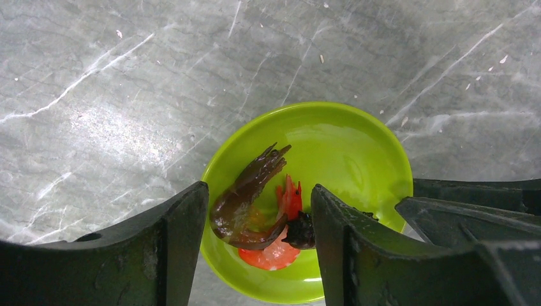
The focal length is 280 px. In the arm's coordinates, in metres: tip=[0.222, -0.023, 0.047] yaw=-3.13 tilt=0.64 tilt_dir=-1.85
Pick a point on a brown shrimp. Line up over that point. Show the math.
Brown shrimp: at (229, 210)
Where the gripper would land: (252, 172)
Gap right in the picture ≈ -0.015 m
Gap up in the picture ≈ -0.023 m
Picture right, in the arm's axes = (cos(yaw), sin(yaw)) = (cos(-3.13), sin(-3.13)) = (-1.000, -0.012)
Picture up, in the arm's axes = (-sin(yaw), cos(yaw)) = (0.012, -1.000)
Move = gap right · picture right + gap up · picture up = -0.015 · (-1.000, -0.012) + (-0.023) · (0.012, -1.000) = (0.015, 0.023) m
New position = tip + move = (0.222, -0.023) + (0.015, 0.023) = (0.237, 0.000) m
Distance to move = √(0.015² + 0.023²) = 0.027 m
Lined up already (within 0.02 m)? 0.027 ≥ 0.02, so no
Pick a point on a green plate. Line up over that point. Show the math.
Green plate: at (346, 154)
Where the gripper would land: (252, 172)
Gap right in the picture ≈ 0.067 m
Gap up in the picture ≈ 0.006 m
Picture right, in the arm's axes = (cos(yaw), sin(yaw)) = (cos(-3.13), sin(-3.13)) = (-1.000, -0.012)
Picture up, in the arm's axes = (-sin(yaw), cos(yaw)) = (0.012, -1.000)
Move = gap right · picture right + gap up · picture up = 0.067 · (-1.000, -0.012) + 0.006 · (0.012, -1.000) = (-0.067, -0.007) m
New position = tip + move = (0.222, -0.023) + (-0.067, -0.007) = (0.155, -0.030) m
Distance to move = √((-0.067)² + (-0.007)²) = 0.067 m
Lined up already (within 0.02 m)? 0.067 ≥ 0.02, so no
